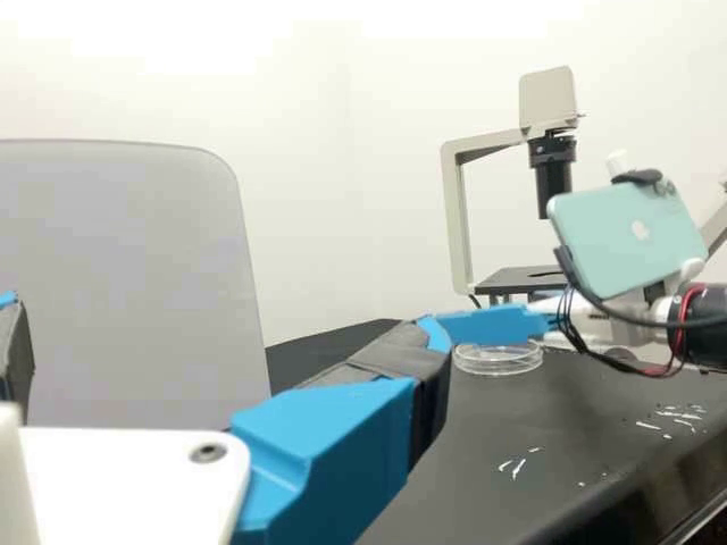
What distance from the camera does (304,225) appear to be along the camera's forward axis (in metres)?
1.177

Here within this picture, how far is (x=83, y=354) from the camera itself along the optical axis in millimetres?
370

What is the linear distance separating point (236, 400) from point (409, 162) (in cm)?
82.7

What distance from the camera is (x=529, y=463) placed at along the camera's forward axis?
0.311 m

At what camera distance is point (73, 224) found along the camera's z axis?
0.370 m

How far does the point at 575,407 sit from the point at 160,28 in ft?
3.223

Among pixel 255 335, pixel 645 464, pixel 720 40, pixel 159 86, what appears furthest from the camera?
pixel 159 86

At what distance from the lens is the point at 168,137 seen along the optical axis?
3.222ft

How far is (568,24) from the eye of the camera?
849 mm

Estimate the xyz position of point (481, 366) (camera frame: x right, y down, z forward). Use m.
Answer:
(0.119, 0.091, 0.503)

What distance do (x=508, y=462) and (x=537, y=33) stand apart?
81.3 centimetres

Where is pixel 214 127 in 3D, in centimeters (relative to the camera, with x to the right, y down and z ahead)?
(-29.9, -29.9, 104.1)

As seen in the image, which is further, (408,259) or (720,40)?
(408,259)

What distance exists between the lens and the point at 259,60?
1110 mm

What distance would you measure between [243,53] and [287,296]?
52.8 cm

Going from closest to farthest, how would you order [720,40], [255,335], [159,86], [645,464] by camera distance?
1. [645,464]
2. [255,335]
3. [720,40]
4. [159,86]

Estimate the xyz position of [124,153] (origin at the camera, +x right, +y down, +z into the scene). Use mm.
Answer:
(-181, -92, 394)

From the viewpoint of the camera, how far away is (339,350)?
0.997 metres

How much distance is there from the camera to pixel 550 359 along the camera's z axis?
0.495 metres

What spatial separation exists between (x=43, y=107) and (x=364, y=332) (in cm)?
72.4

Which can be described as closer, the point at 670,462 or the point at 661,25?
the point at 670,462

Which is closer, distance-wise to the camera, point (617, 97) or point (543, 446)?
point (543, 446)

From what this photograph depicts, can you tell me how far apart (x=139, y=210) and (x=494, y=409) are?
318mm
